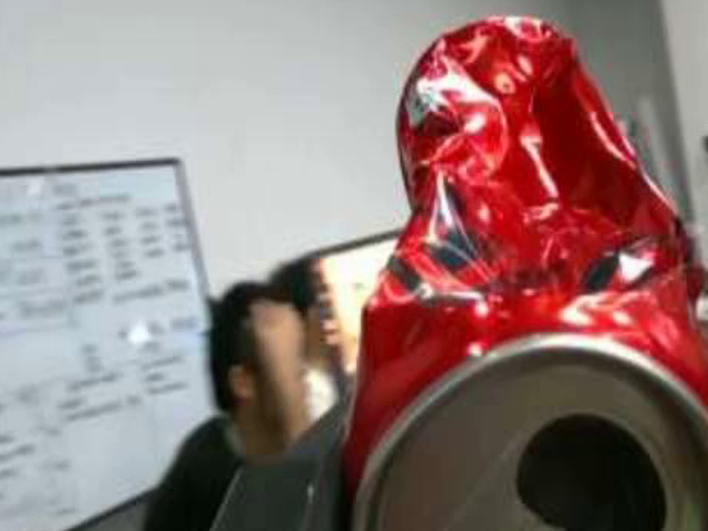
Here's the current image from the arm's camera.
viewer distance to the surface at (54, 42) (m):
2.87
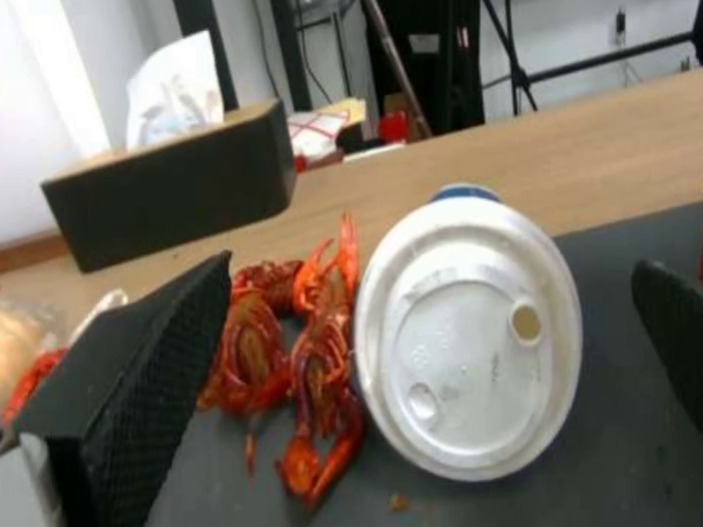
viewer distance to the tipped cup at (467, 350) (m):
0.18
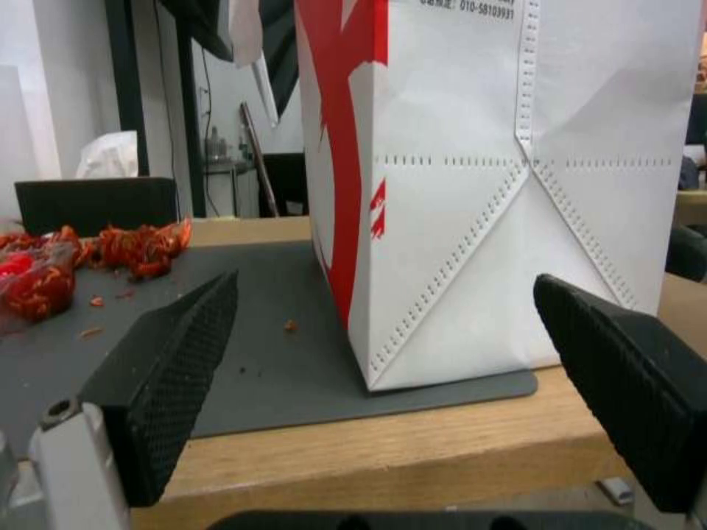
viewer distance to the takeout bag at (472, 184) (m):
0.19
